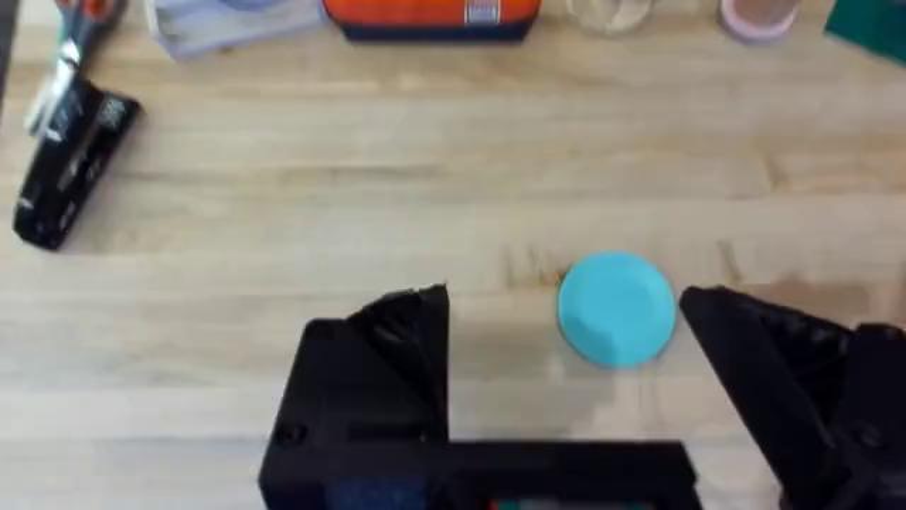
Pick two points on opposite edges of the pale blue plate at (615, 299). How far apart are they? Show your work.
Physical size ≈ 11.2 cm
Edge pixels: (617, 252), (617, 366)
Size in the image = 366 − 252 = 114 px
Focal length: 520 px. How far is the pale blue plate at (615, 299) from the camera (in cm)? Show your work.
Depth = focal length × physical size / size in the image = 520 × 11.2 / 114 = 51.1 cm
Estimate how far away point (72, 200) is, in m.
0.54
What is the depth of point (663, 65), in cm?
57.3
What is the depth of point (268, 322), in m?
0.52
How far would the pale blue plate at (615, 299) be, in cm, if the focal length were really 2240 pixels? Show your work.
Depth = focal length × physical size / size in the image = 2240 × 11.2 / 114 = 220.1 cm
